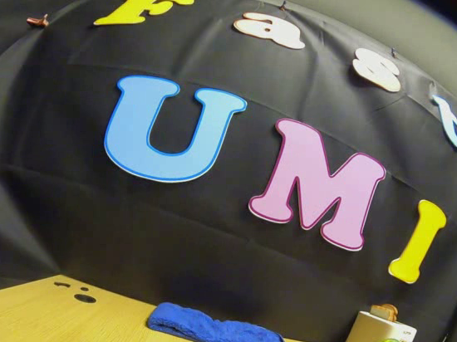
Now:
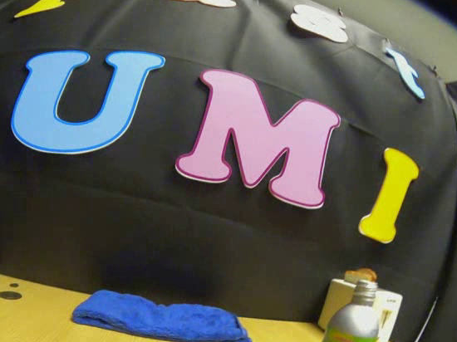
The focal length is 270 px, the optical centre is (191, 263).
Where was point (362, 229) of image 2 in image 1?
[391, 270]
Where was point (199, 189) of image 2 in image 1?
[263, 226]
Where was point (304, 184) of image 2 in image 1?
[349, 230]
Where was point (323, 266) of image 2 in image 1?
[354, 300]
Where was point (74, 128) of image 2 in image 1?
[165, 158]
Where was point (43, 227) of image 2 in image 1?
[122, 241]
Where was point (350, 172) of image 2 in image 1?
[387, 219]
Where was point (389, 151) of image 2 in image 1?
[423, 202]
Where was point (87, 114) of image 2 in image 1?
[177, 146]
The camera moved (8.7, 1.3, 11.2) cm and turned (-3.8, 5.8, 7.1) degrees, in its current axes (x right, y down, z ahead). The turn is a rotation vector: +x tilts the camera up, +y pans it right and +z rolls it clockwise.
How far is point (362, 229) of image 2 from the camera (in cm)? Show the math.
In image 1: (391, 270)
Lens distortion: too large to triangulate
Depth ≈ 65.2 cm
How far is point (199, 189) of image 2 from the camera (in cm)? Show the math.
In image 1: (263, 226)
Lens distortion: too large to triangulate
Depth ≈ 58.3 cm
